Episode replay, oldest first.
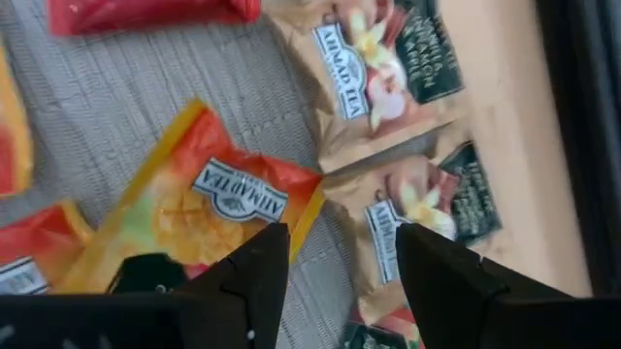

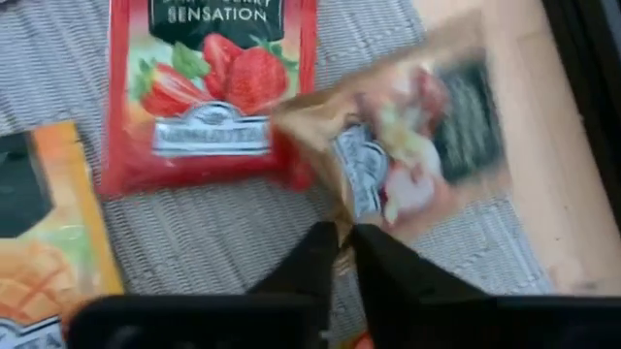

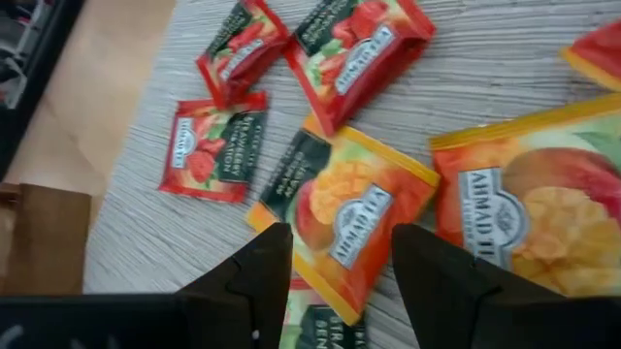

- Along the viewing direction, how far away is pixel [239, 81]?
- About 186 millimetres from the camera.
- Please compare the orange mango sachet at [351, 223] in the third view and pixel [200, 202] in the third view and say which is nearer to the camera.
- The nearer one is the orange mango sachet at [351, 223] in the third view.
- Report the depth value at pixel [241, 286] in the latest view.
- It's about 61 millimetres away.
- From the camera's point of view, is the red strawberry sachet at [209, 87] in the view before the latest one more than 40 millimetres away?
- yes
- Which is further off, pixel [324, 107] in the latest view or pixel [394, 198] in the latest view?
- I think pixel [324, 107] in the latest view.
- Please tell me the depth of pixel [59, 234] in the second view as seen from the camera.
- It's roughly 84 millimetres from the lens.
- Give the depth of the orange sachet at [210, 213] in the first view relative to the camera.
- Depth: 107 millimetres.
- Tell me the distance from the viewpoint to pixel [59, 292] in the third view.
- It's about 228 millimetres away.
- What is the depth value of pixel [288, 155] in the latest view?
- 154 millimetres, roughly.
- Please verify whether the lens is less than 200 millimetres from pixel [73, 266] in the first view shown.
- yes
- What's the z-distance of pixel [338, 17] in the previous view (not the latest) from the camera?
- 104 millimetres or so.
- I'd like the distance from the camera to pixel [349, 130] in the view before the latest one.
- It's roughly 99 millimetres from the lens.
